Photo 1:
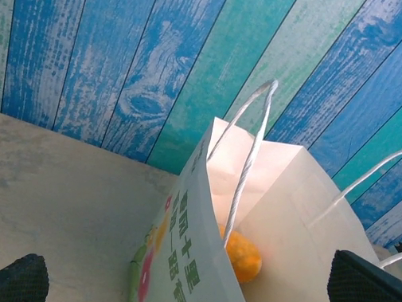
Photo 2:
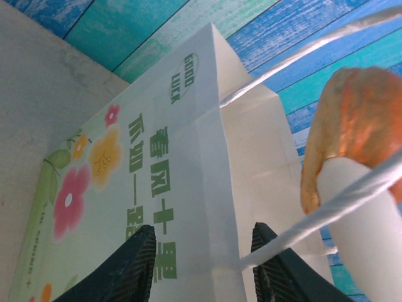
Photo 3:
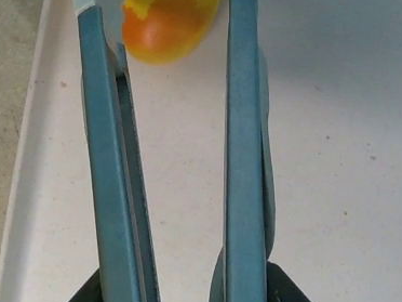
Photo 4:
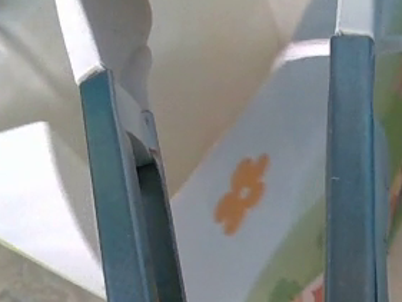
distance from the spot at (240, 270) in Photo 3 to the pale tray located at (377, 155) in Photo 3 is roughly 12.5 centimeters
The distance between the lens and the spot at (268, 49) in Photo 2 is 46.2 centimeters.
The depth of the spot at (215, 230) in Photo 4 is 18.1 centimeters.
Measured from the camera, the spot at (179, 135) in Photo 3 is 18.2 centimeters away.
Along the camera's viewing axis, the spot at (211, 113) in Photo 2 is 13.4 centimeters out.
